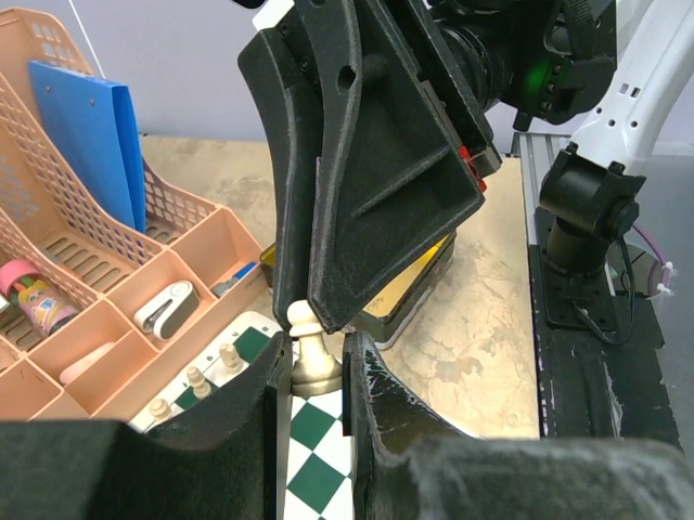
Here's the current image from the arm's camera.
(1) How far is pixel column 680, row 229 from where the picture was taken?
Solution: approximately 22.6 inches
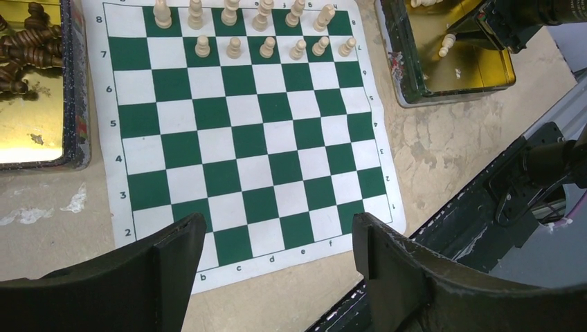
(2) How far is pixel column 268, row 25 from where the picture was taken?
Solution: approximately 14.5 inches
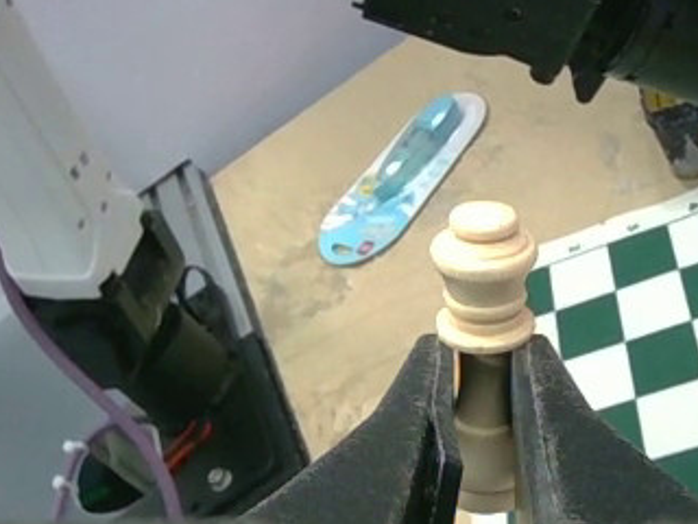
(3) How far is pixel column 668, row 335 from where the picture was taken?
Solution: approximately 18.7 inches
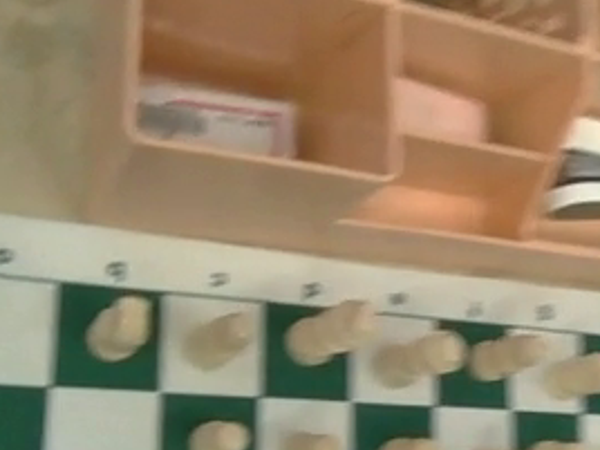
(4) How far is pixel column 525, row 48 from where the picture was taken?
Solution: approximately 13.7 inches
